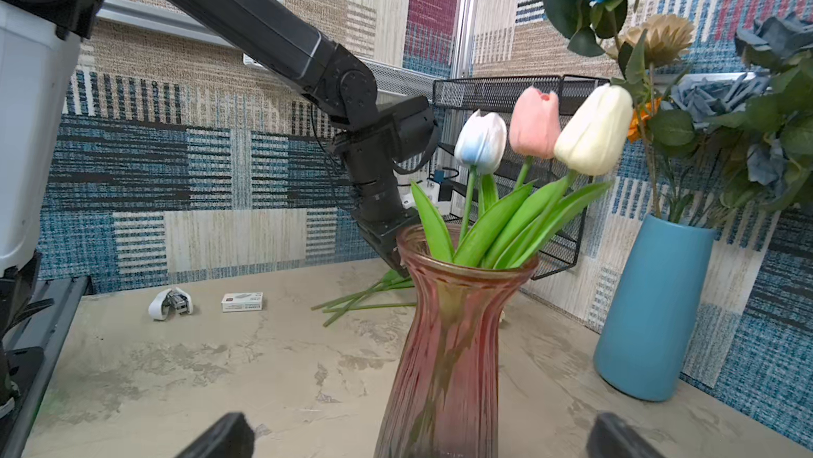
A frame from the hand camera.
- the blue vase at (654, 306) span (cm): 20.9
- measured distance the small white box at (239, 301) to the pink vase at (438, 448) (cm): 42.7
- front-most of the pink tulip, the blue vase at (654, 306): pink tulip
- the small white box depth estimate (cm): 55.5
